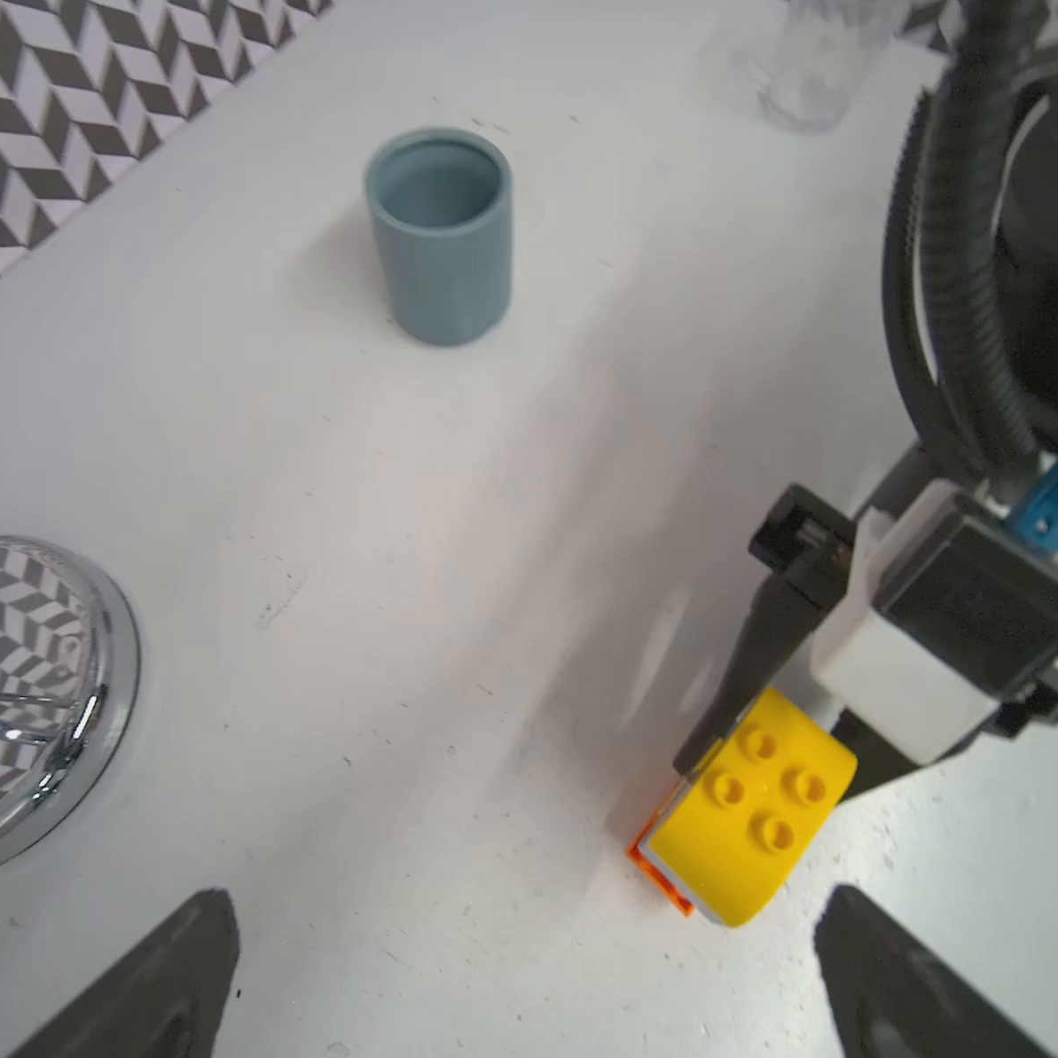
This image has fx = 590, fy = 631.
Check whether the width of the grey cup at pixel column 441, row 234 is under 5 inches.
Yes.

What's the camera's distance to the grey cup at pixel column 441, row 234? Reply in plain English.
Approximately 11.0 inches.

depth of the yellow four-stud brick at pixel column 754, row 803
Reply in plain English.
7.1 inches, roughly.

